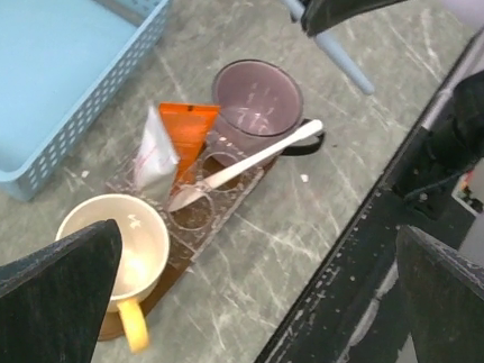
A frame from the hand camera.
If this photo were rotated 360 degrees, which side would the cream mug located at 127,298 be on, left or right?
left
If the mauve mug located at 255,93 were packed so it is in the same image column as the cream mug located at 127,298, would that mean pushing it right?
no
If a sensor reports each object's distance from the lens in meters, which reading would be higher, the mauve mug located at 255,93 or the cream mug located at 127,298?
the mauve mug
In top-left-origin pixel coordinates, would checking whether the y of the cream mug located at 127,298 exceeds the y of the mauve mug located at 255,93 return true?
yes
